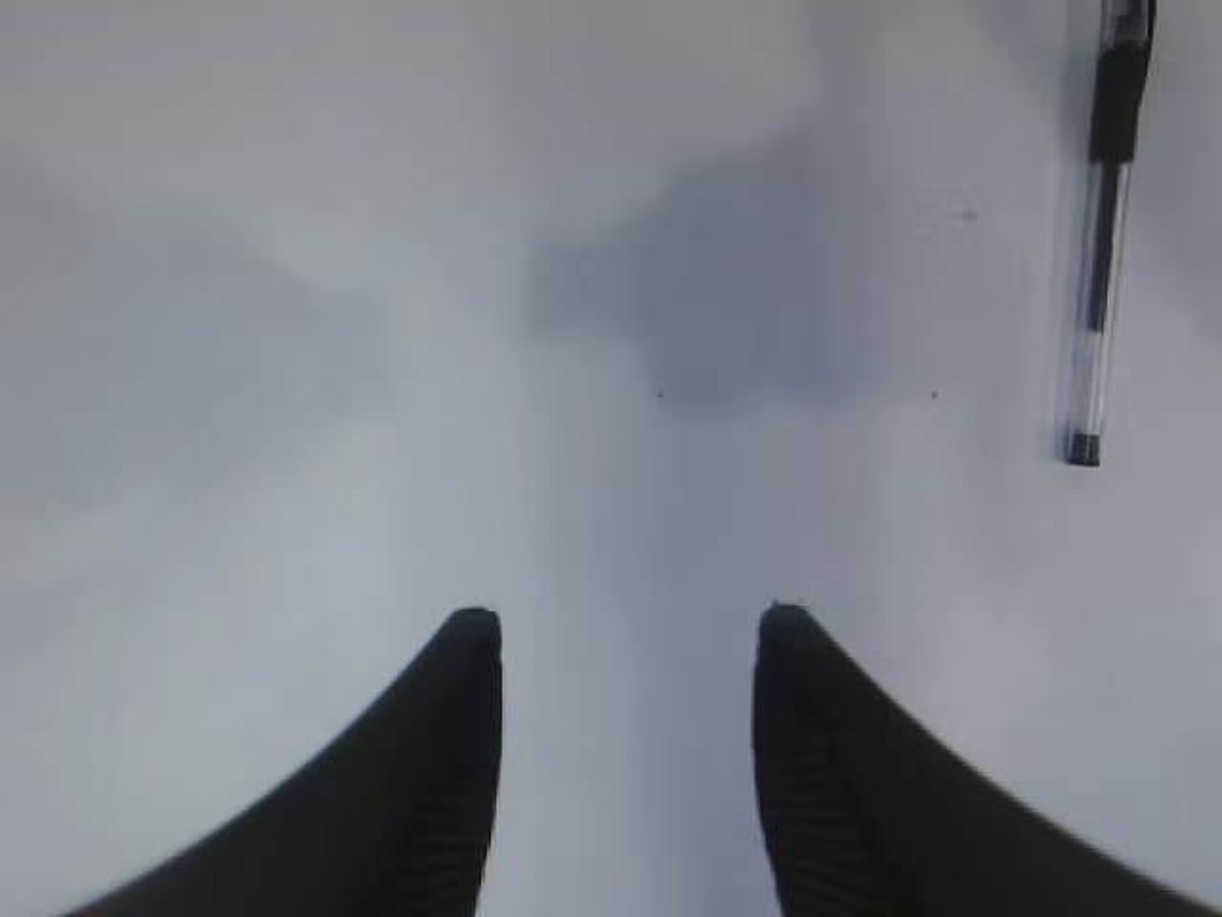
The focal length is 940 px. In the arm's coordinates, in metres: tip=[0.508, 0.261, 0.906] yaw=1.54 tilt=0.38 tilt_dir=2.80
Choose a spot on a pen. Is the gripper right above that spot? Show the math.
Pen: pixel (1127, 42)
Going straight down, the gripper lands at: (561, 541)
Gap right in the picture ≈ 0.152 m
Gap up in the picture ≈ 0.136 m
Picture right, in the arm's axes = (cos(yaw), sin(yaw)) = (cos(1.54), sin(1.54)) = (0.031, 1.000)
Picture up, in the arm's axes = (-sin(yaw), cos(yaw)) = (-1.000, 0.031)
Move = gap right × picture right + gap up × picture up = 0.152 × (0.031, 1.000) + 0.136 × (-1.000, 0.031) = (-0.131, 0.156) m
Target = tip + move = (0.508, 0.261) + (-0.131, 0.156) = (0.377, 0.417) m
Distance to move = √((-0.131)² + 0.156²) = 0.204 m
Lined up (within 0.02 m)? 0.204 ≥ 0.02, so no
